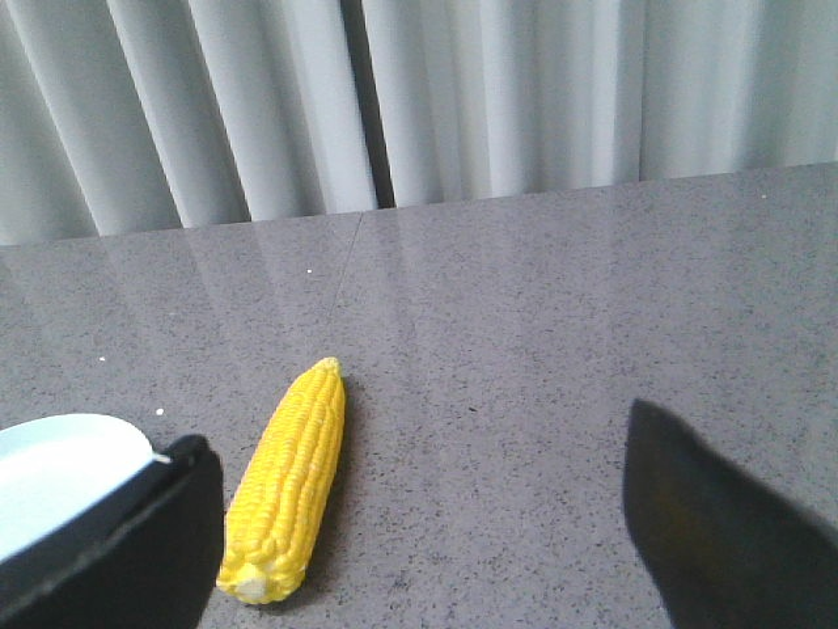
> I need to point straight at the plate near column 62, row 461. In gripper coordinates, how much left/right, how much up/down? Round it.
Shift 25 centimetres left and 19 centimetres down.
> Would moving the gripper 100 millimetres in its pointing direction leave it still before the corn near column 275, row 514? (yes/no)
Yes
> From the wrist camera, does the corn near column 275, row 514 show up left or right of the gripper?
It's left for the corn near column 275, row 514.
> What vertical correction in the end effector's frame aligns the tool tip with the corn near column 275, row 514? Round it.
It's 14 centimetres down.
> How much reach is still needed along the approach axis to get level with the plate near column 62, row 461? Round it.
Close to 28 centimetres.
